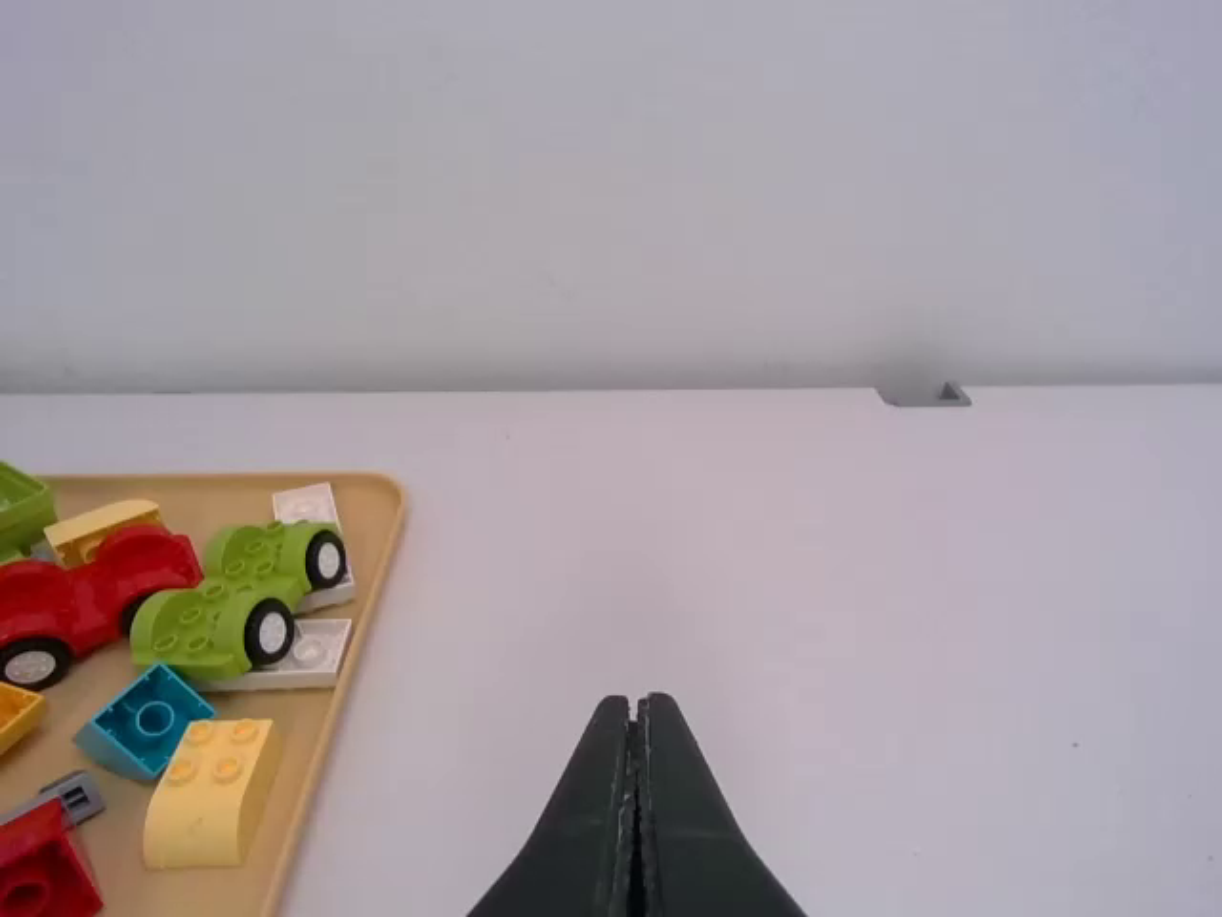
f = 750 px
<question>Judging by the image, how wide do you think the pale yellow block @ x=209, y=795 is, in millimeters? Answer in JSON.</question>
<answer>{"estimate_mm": 37}</answer>
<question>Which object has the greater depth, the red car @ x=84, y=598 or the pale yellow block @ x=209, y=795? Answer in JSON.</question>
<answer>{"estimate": "red car"}</answer>
